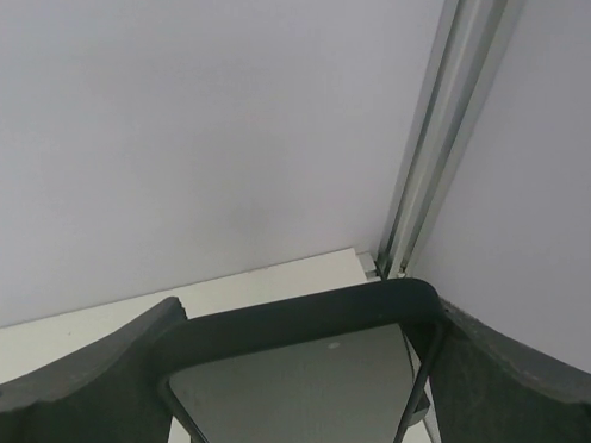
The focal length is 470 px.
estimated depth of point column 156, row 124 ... 0.29 metres.
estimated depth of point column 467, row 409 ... 0.10 metres.
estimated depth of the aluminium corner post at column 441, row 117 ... 0.32 metres.
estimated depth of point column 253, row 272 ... 0.44 metres.
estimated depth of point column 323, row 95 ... 0.31 metres.
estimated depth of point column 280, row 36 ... 0.27 metres.
